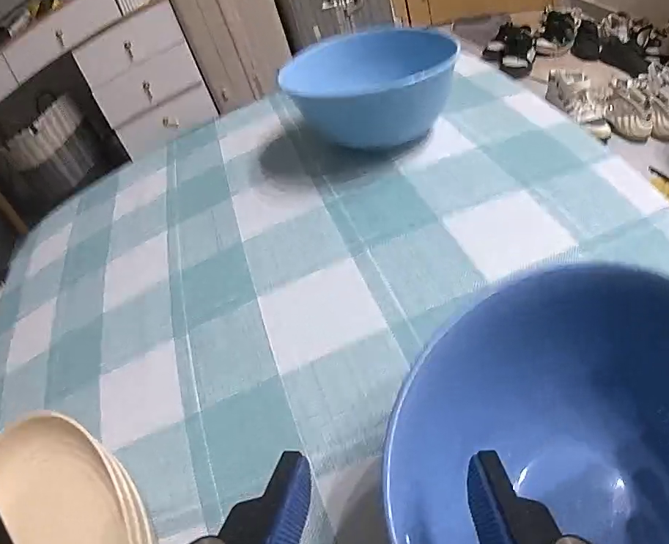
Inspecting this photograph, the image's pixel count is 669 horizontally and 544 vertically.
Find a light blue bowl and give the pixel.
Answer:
[369,85]

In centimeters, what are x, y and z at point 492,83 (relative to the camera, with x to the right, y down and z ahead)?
(18.1, -23.4, 48.4)

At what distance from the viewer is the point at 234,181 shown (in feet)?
1.517

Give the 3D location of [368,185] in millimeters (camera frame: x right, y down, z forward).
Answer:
(29, -77, 395)

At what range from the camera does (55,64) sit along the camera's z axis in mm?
1383

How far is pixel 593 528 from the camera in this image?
156 mm

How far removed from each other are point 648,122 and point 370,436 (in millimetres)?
1242

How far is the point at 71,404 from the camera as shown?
0.325m

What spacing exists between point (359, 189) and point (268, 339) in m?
0.162

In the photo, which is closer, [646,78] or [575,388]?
[575,388]

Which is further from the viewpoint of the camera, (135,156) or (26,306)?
(135,156)

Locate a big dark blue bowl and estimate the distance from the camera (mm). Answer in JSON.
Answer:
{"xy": [612, 444], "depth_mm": 174}

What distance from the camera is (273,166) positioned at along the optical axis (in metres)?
0.460

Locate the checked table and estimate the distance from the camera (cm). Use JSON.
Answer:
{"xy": [243, 298], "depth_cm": 34.3}

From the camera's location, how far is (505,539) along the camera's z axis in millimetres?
73

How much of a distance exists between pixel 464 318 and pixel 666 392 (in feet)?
0.355

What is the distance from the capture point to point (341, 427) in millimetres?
250

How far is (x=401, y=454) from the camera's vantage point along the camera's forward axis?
0.141 meters

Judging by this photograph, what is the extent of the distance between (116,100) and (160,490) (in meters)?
1.449

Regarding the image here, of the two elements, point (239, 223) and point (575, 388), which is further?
point (239, 223)
